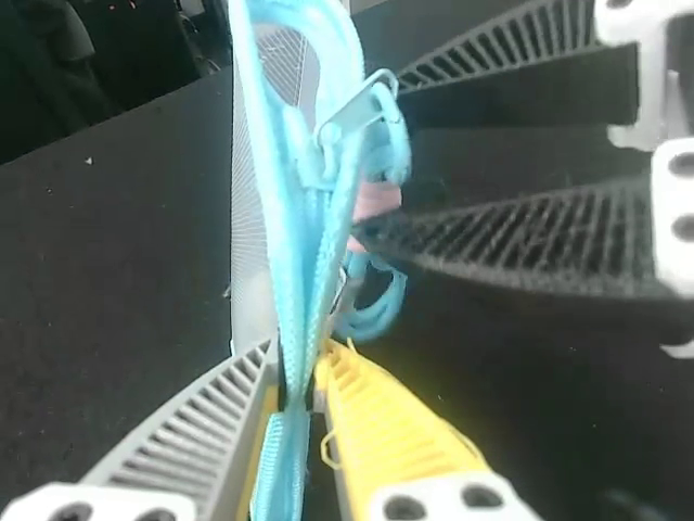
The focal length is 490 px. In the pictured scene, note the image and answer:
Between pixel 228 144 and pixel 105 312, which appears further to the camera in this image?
pixel 228 144

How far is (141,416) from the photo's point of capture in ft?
1.001

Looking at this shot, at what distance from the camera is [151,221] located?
1.331ft

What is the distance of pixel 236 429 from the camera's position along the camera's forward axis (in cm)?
9.3

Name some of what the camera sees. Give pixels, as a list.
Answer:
- zip slider (354, 109)

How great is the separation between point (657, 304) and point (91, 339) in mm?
346

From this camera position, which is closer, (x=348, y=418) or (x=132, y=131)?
(x=348, y=418)

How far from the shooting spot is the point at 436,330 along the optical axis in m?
0.305

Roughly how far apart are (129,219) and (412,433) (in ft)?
1.215

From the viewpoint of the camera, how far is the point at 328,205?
0.125 metres

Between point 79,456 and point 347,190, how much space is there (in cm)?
26.8

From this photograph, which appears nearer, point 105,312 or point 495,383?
point 495,383

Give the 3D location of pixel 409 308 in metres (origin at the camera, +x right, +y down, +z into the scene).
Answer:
(0.048, 0.035, 0.315)

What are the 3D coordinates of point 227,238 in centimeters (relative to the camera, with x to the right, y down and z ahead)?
(-8.2, -1.2, 38.1)

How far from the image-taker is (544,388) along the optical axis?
27.4 cm

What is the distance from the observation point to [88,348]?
341mm

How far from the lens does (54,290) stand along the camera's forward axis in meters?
0.377

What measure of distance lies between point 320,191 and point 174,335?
24.6 centimetres
